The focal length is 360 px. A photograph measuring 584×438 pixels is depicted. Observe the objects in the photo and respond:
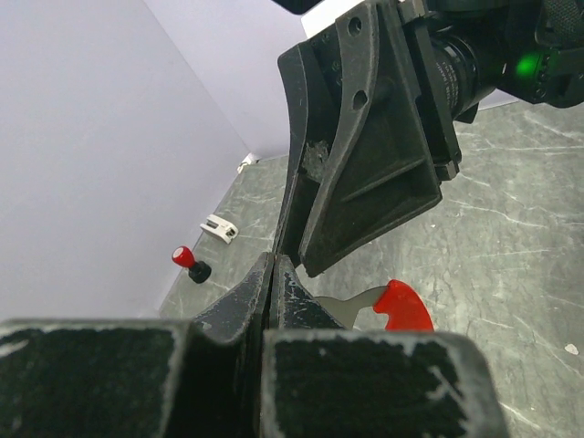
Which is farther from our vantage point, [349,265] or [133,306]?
[133,306]

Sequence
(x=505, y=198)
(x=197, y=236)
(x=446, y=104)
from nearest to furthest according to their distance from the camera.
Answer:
(x=446, y=104) < (x=505, y=198) < (x=197, y=236)

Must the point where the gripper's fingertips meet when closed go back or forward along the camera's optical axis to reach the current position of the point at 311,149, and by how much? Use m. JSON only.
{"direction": "forward", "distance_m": 0.039}

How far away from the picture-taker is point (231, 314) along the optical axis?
8.6 cm

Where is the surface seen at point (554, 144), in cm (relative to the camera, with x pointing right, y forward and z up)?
(37.1, 49.8, 10.8)

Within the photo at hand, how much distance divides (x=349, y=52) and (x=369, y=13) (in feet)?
0.06

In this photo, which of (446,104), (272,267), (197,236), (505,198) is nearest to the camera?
(272,267)

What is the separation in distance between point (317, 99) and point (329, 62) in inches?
0.80

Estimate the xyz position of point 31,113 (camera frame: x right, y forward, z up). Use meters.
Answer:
(-0.407, 0.553, 0.169)

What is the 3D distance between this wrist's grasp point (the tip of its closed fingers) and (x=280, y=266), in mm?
24

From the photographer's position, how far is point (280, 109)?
2.728 ft

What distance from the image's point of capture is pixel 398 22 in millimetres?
160

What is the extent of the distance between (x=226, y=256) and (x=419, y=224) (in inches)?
14.47

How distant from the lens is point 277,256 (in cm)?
14.0

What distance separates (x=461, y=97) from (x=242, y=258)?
53.0cm

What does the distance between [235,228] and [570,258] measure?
0.54 meters

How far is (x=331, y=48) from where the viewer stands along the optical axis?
18.6 cm

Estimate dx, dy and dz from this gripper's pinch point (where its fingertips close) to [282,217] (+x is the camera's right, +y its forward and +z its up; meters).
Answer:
(-0.006, 0.033, 0.021)

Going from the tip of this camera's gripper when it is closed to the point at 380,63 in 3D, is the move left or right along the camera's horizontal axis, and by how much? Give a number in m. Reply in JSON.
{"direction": "right", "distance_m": 0.040}

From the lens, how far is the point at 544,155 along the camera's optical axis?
493mm

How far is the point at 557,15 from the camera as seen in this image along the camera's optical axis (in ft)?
0.66

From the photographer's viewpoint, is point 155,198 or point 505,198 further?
point 155,198

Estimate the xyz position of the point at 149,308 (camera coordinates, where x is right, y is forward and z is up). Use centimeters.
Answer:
(-28.0, 70.2, -17.3)

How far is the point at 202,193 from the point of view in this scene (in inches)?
32.86

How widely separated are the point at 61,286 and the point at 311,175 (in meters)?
0.56

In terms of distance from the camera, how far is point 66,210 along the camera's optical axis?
0.59 meters

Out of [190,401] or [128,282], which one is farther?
[128,282]
